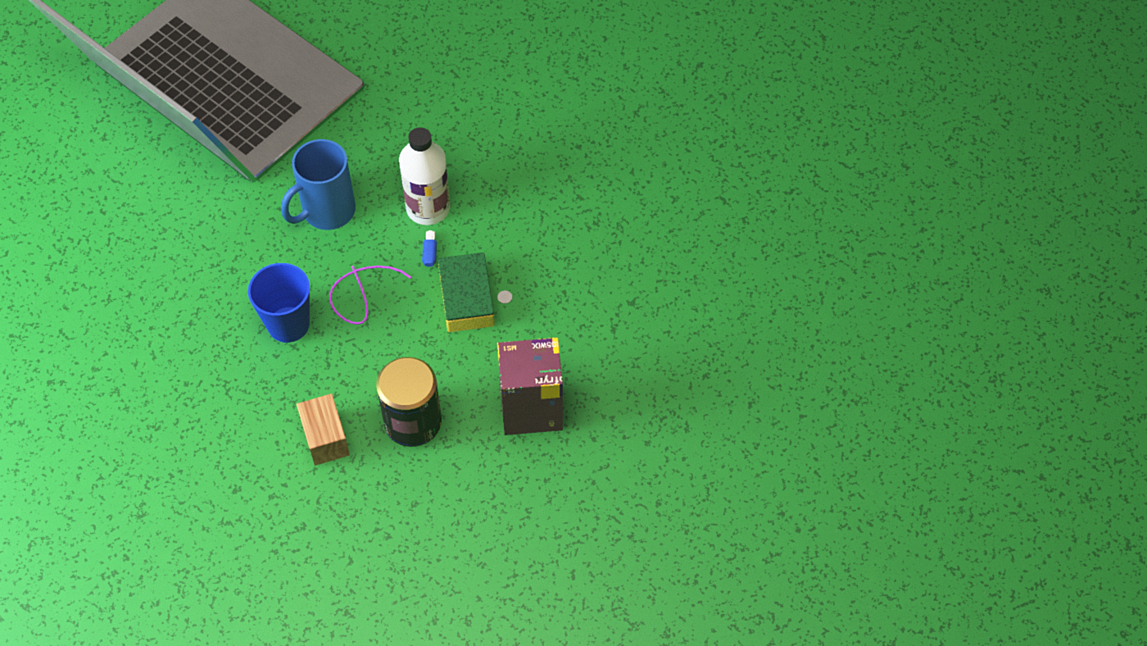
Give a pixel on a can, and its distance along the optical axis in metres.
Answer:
[409, 401], 2.025 metres

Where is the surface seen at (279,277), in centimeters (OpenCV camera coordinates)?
(-38.4, -5.9, 216.7)

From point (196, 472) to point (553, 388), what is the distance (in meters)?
0.47

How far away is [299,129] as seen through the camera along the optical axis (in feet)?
7.74

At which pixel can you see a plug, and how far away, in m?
[429,249], 2.253 m

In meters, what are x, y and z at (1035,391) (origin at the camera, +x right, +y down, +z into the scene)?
(0.603, 0.089, 2.163)

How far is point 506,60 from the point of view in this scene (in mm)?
2441

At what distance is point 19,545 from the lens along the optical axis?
80.42 inches

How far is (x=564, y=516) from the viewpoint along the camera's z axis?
2068 millimetres

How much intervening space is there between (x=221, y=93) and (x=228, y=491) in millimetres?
627

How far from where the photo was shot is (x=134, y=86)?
2.28 meters

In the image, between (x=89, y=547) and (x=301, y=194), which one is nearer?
(x=89, y=547)

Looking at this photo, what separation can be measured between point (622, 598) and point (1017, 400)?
1.923 feet

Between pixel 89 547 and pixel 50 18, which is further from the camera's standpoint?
pixel 50 18

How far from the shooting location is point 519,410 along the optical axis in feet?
6.79

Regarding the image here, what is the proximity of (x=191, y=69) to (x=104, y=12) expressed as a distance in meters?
0.19

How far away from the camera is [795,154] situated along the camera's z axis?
235.6 centimetres

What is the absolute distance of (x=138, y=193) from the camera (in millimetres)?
2314
